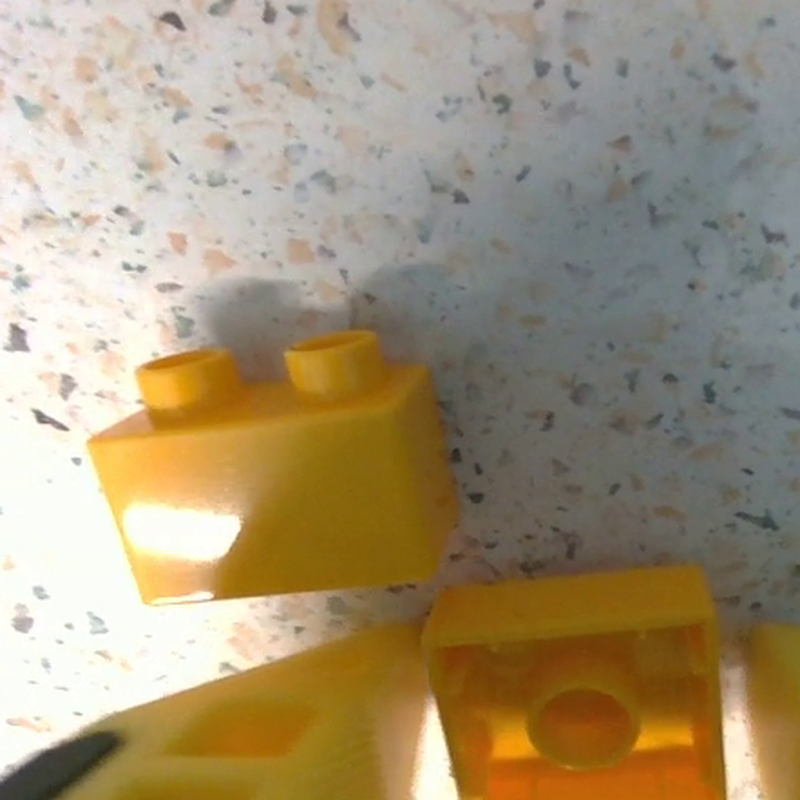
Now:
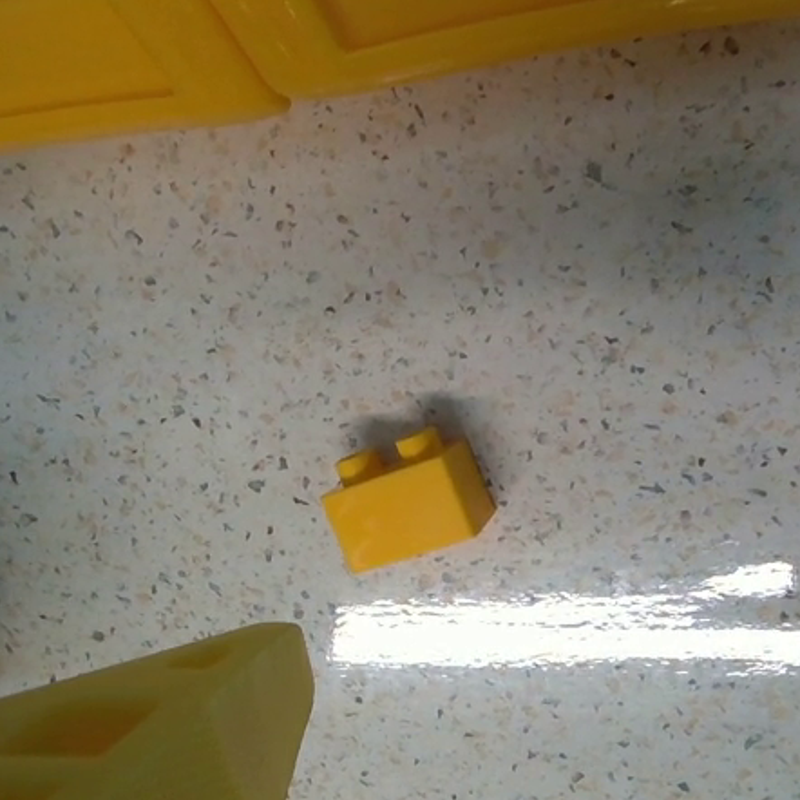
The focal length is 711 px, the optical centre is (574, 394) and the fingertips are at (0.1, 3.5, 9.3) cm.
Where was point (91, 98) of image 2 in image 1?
out of view
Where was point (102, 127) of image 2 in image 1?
out of view
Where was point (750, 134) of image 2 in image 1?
out of view
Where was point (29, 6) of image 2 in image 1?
out of view
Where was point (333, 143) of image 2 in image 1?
out of view
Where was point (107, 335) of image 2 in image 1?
out of view
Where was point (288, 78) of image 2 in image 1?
out of view
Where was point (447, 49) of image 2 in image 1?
out of view
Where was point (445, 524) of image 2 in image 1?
[373, 542]
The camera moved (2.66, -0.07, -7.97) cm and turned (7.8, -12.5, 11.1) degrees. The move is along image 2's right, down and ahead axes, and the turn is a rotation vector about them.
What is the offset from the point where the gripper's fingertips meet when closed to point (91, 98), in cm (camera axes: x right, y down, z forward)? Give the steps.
Same point in image 1: out of view, so can't triangulate
Estimated depth ~ 12.1 cm
Right of the camera = (x - centre x) * depth / focal length = (91 - 574) * 12.1 / 711 = -8.2 cm
Down from the camera = (y - centre y) * depth / focal length = (98 - 394) * 12.1 / 711 = -5.0 cm
Offset = (right, down, depth) - fingertips = (-8.2, -5.0, 12.1) - (0.1, 3.5, 9.3) = (-8.3, -8.5, 2.8) cm
Between the fingers? no
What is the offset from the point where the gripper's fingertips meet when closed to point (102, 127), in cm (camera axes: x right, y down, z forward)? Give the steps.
Same point in image 1: out of view, so can't triangulate
Estimated depth ~ 12.7 cm
Right of the camera ~ -8.6 cm
Down from the camera ~ -4.8 cm
Offset = (right, down, depth) - fingertips = (-8.6, -4.8, 12.7) - (0.1, 3.5, 9.3) = (-8.7, -8.3, 3.4) cm
Between the fingers? no
